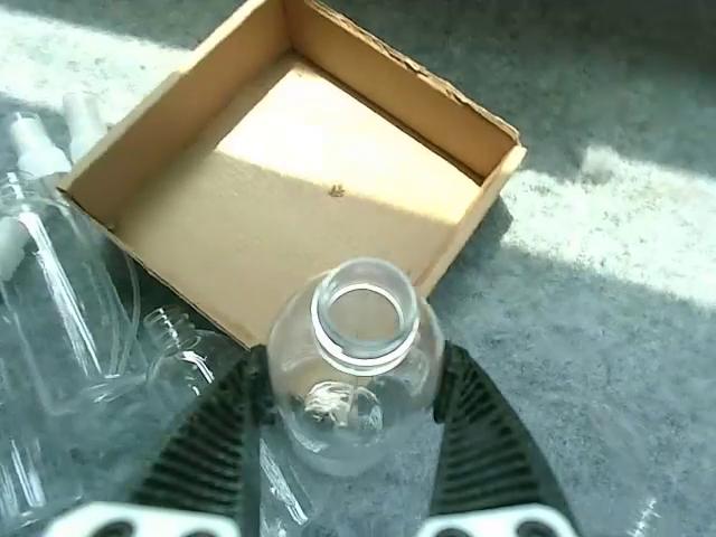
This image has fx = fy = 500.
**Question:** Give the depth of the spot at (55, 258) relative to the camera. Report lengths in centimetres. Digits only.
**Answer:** 25.2

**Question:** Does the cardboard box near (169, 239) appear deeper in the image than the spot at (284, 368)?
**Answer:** Yes

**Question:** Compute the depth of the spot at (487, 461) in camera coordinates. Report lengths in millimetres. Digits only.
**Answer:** 92

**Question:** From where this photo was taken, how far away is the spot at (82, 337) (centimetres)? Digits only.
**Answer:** 24.2

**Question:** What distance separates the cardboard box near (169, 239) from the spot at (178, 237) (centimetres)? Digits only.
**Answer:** 0.4

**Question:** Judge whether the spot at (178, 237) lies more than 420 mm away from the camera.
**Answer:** No

